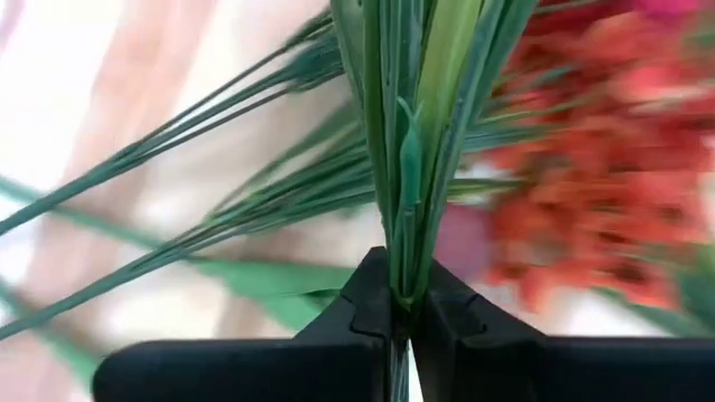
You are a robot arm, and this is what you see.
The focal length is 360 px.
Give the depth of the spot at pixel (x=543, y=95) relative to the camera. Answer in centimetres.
15.4 cm
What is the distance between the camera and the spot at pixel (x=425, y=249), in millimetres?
87 mm
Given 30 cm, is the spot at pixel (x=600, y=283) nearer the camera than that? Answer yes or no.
yes
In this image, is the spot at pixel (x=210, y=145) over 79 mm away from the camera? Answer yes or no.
yes
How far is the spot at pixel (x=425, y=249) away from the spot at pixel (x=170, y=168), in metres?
0.137 m
